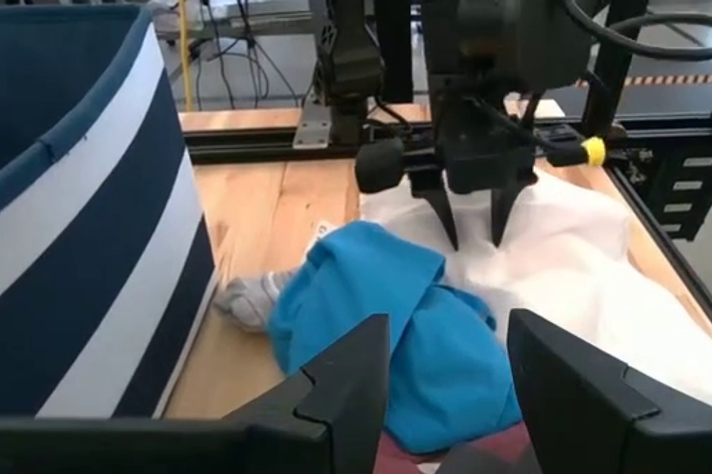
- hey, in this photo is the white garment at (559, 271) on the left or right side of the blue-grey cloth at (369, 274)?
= right
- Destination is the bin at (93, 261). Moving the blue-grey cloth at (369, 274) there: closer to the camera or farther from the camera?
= closer
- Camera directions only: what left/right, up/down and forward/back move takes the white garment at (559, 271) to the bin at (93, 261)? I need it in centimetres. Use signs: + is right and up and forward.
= -30, 1, -20
